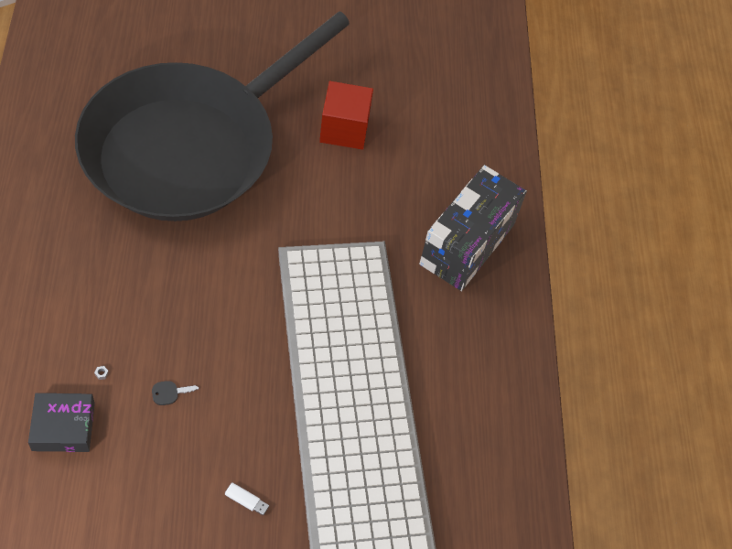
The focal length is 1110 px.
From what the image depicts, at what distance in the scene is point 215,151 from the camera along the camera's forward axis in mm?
1410

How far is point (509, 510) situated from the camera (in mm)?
1201

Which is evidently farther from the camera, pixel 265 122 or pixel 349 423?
pixel 265 122

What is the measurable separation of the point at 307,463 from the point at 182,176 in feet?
1.357

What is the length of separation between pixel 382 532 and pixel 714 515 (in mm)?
1062

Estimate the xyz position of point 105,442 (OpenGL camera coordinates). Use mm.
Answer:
(-281, -181, -1196)

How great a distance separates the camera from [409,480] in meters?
1.189

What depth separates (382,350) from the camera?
1.268 m

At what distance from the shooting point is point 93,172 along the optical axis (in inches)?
53.03

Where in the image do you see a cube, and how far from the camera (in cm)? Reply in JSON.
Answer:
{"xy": [346, 114], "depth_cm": 139.3}

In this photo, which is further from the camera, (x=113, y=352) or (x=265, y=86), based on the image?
(x=265, y=86)

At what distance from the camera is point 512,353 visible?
1.303 metres

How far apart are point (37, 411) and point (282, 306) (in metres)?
0.300

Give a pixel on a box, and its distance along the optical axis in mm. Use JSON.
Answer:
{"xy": [472, 227], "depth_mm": 1300}

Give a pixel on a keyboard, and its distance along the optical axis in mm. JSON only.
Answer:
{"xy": [352, 400], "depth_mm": 1232}

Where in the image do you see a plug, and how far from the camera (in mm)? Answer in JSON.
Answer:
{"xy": [246, 499], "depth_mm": 1169}

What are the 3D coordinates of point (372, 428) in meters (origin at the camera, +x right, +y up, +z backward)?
(0.008, -0.169, -1.217)

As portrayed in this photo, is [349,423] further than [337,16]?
No

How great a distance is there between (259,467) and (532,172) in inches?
21.16

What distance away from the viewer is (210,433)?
1.214 meters

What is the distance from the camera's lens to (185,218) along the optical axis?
133.1cm
